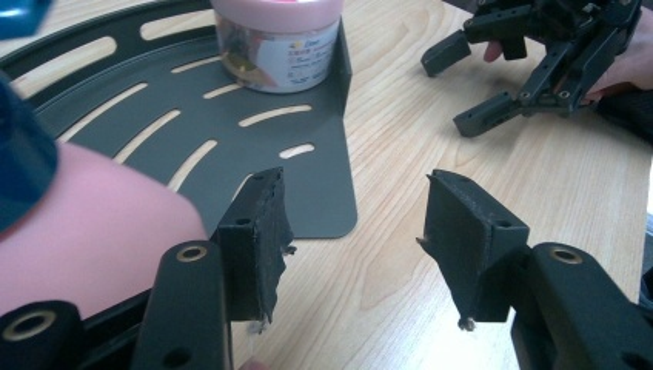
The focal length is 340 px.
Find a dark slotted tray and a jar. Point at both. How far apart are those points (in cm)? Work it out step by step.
Dark slotted tray: pixel (227, 150), depth ≈ 22.1 cm
Jar: pixel (277, 34), depth ≈ 21.8 cm
Offset in the image plane ≈ 8.3 cm
Depth offset = 22.1 - 21.8 = 0.3 cm
Straight-line distance = sqrt(offset in the image plane^2 + depth offset^2) = sqrt(8.3^2 + 0.3^2) = 8.3 cm
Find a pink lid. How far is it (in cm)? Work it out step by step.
Pixel: (302, 17)
Opposite edges: (222, 16), (339, 16)
Apparent span = 339 - 222 = 117 px
True span ≈ 7.9 cm
Depth = focal length * true span / apparent span = 340 * 7.9 / 117 = 23.0 cm
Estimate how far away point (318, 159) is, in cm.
22.6
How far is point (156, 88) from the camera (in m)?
0.25
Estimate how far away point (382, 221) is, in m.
0.20
